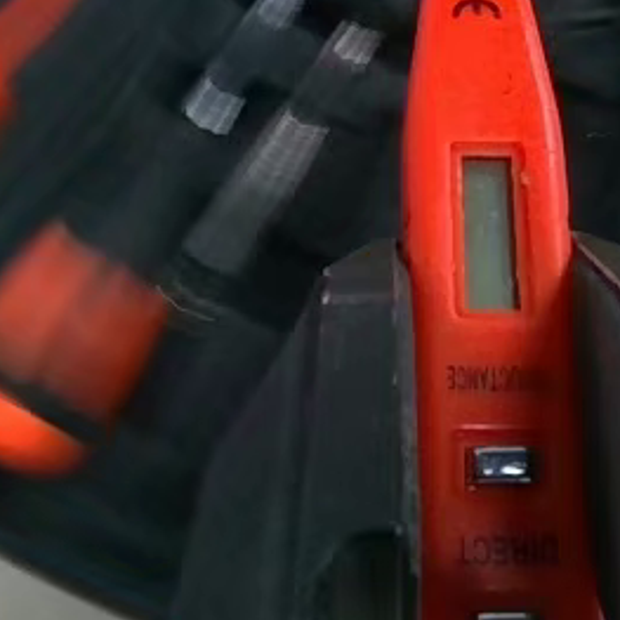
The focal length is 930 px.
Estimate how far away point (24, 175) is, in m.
0.185
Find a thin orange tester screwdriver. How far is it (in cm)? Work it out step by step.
Location: (484, 246)
Edge pixels: (403, 229), (565, 223)
Size in pixels = sqrt((565 - 403)^2 + (229 - 223)^2) = 162 px
Real size: about 1.6 cm
Depth = focal length * real size / size in pixels = 930 * 1.6 / 162 = 9.2 cm
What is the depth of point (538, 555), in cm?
7.9
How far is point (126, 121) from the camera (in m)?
0.194
